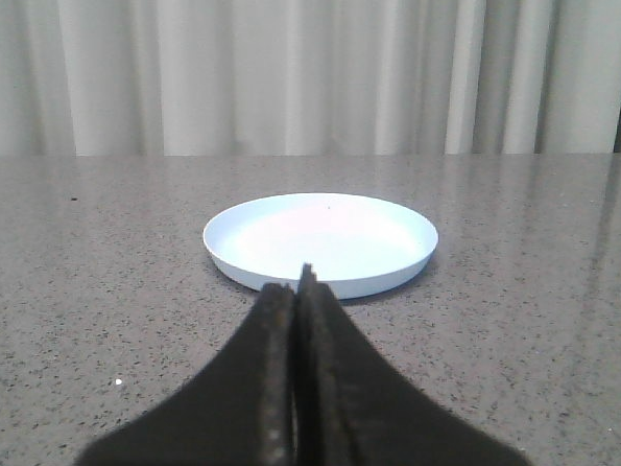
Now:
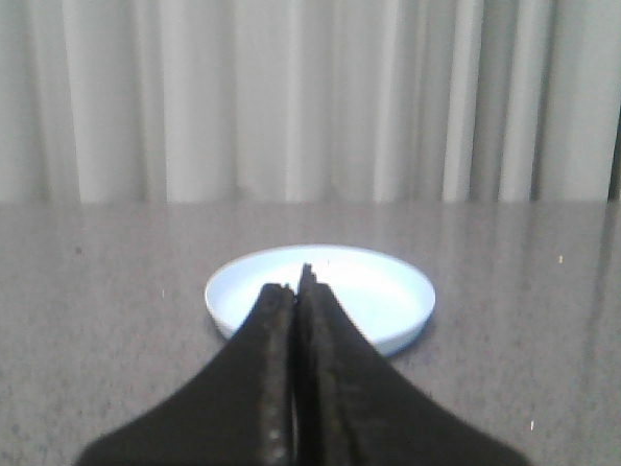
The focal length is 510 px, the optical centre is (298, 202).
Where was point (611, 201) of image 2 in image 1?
[616, 154]
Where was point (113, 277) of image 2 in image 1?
[109, 222]
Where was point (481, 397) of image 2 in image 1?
[484, 326]
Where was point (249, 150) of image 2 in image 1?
[248, 103]
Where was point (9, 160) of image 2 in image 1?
[3, 113]
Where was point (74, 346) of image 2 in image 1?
[70, 282]
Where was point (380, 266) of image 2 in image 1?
[381, 210]
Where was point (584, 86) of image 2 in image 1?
[593, 34]
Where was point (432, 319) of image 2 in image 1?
[434, 257]
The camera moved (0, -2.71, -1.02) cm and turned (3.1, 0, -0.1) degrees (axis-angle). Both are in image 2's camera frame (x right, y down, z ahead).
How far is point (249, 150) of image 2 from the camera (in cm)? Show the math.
In image 1: (248, 103)
Lens distortion: small
Corrected for the turn = (248, 103) rotated by (-3.1, 0, 0.1) degrees = (249, 131)
Shift in y = 131 - 150 = -19 px
Pixels from centre = 131 - 202 = -71 px
Depth = (focal length · move down - pixels from centre · move ahead) / shift = (510 · (-2.71) - (-71) · (-1.02)) / (-19) = (-1382.1 - 72.42) / (-19) = -1454.52 / (-19) = 76.6 cm
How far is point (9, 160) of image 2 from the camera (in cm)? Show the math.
In image 1: (3, 113)
Lens distortion: small
Corrected for the turn = (3, 113) rotated by (-3.1, 0, 0.1) degrees = (5, 141)
Shift in y = 141 - 160 = -19 px
Pixels from centre = 141 - 202 = -61 px
Depth = (focal length · move down - pixels from centre · move ahead) / shift = (510 · (-2.71) - (-61) · (-1.02)) / (-19) = (-1382.1 - 62.22) / (-19) = -1444.32 / (-19) = 76.0 cm
